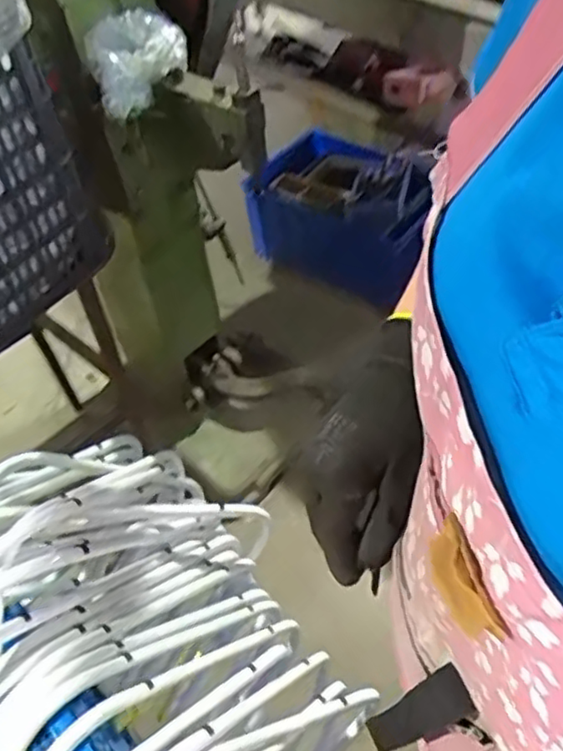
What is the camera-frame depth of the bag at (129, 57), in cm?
100.5
